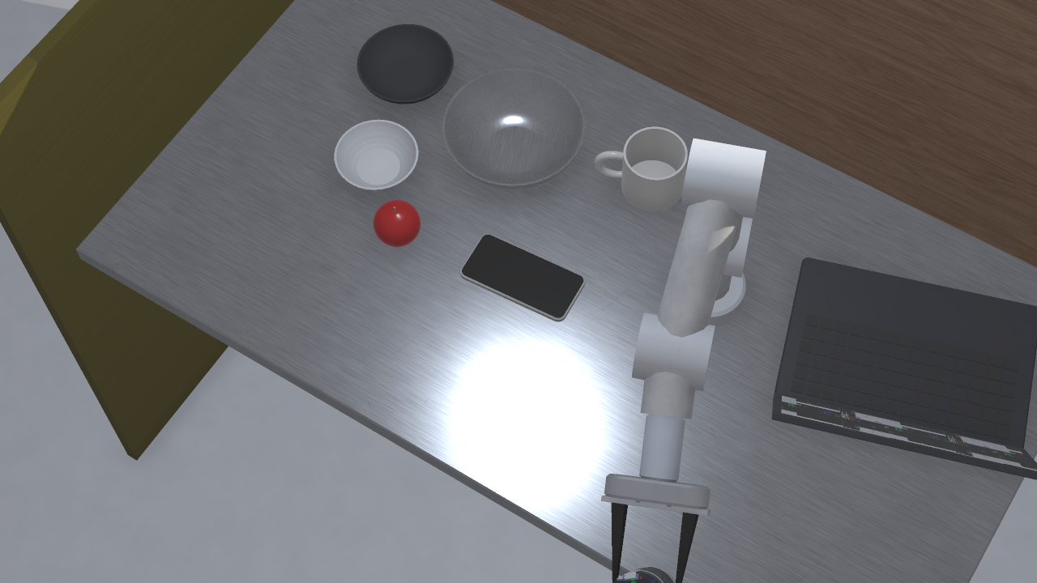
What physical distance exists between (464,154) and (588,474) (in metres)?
0.475

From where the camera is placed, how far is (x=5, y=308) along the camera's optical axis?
10.011 ft

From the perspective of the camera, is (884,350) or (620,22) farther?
(620,22)

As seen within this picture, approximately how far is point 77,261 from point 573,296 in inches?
30.19

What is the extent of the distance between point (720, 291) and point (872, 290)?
0.658 feet

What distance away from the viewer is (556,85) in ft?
7.279

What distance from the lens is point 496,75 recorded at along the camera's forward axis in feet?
7.310

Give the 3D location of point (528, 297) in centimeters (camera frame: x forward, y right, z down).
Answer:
(211.4, 1.3, 0.8)

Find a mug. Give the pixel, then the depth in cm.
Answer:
[650, 168], 221.0 cm

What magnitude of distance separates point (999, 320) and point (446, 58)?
31.67 inches

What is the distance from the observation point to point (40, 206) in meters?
2.265

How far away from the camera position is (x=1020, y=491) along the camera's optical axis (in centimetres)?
284.0

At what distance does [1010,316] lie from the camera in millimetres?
2084

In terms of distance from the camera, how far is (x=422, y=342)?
2094 millimetres

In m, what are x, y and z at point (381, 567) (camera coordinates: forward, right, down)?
(2.796, -0.227, 0.460)

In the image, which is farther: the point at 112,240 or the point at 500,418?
the point at 112,240

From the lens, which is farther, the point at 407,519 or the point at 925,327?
the point at 407,519

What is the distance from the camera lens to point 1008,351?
2.060 metres
